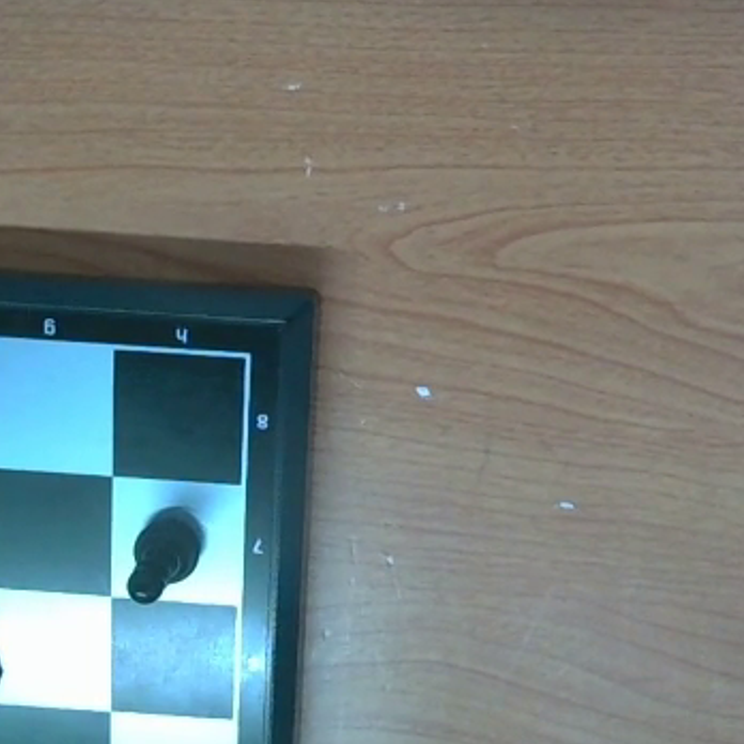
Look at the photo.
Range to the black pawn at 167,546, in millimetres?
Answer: The camera is 199 millimetres from the black pawn at 167,546.
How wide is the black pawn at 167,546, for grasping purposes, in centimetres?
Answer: 1.5 centimetres wide.
